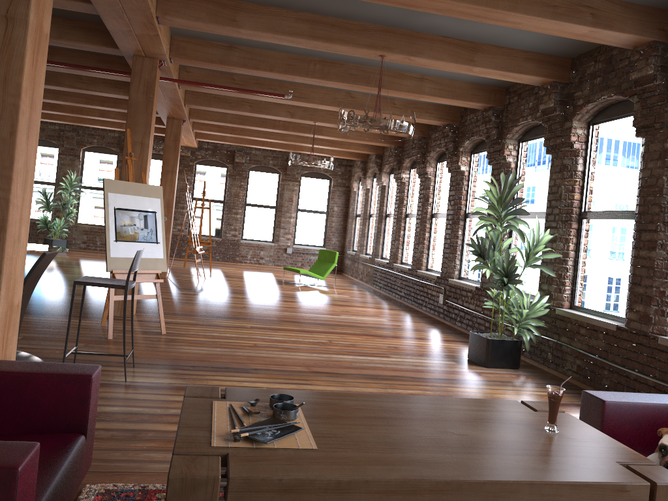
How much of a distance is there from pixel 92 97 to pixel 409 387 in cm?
871

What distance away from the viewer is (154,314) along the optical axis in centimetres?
718

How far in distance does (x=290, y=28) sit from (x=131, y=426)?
393cm

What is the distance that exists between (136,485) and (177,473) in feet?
4.02

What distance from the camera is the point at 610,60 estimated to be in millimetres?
5626

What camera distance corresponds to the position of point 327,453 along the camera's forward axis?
1926 millimetres

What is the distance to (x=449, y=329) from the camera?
329 inches

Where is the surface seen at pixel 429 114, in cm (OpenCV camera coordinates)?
(150, -171, 905)

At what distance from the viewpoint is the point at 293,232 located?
16535 millimetres

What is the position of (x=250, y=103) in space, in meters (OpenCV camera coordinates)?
(-1.43, -2.08, 9.97)

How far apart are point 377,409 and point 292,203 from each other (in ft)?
46.4

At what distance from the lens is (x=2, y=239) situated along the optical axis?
2.51 meters

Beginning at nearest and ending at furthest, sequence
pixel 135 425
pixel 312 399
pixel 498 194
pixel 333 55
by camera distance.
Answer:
pixel 312 399, pixel 135 425, pixel 498 194, pixel 333 55

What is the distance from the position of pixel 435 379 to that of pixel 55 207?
12.4 metres

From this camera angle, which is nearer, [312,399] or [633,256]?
[312,399]

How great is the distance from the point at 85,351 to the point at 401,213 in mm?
7858

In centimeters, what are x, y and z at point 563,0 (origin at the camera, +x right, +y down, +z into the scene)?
(184, -179, 463)

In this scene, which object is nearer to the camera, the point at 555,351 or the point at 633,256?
the point at 633,256

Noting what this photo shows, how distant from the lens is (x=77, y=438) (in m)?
2.29

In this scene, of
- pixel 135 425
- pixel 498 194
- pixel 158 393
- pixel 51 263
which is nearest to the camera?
pixel 135 425

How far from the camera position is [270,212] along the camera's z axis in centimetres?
1651

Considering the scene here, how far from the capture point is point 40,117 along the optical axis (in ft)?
9.15

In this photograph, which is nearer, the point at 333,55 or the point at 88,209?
the point at 333,55
